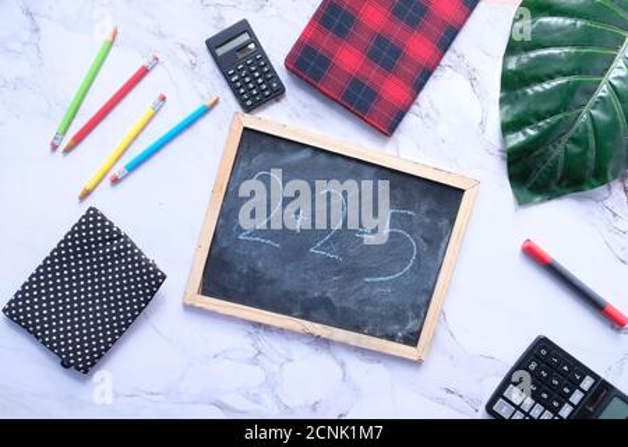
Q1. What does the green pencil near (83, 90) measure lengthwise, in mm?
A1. 165 millimeters

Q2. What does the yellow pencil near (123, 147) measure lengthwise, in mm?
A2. 163 millimeters

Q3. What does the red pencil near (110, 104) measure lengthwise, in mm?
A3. 162 millimeters

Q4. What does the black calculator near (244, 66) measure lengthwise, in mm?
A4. 101 millimeters

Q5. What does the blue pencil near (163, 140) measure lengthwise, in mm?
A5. 164 millimeters

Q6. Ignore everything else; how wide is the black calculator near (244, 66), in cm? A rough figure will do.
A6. 6 centimeters

